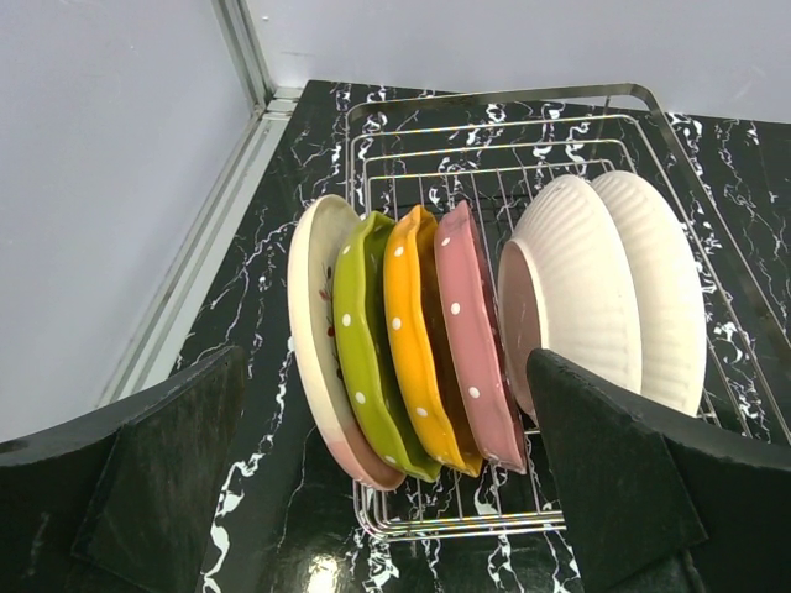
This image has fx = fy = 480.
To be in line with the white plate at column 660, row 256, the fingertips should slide 14.2 cm right.
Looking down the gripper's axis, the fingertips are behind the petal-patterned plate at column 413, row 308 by 8.8 cm.
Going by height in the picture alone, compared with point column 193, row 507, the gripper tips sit higher.
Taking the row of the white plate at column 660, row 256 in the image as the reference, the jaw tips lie below it.
